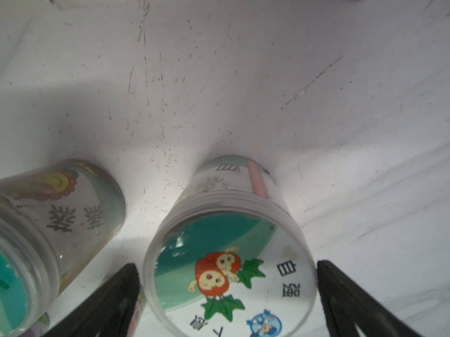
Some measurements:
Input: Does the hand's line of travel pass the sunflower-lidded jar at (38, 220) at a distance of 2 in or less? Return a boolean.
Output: False
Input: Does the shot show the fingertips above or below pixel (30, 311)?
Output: Above
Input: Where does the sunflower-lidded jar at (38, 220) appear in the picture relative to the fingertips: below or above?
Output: Above
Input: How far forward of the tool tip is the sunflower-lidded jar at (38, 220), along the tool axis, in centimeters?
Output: 1.8
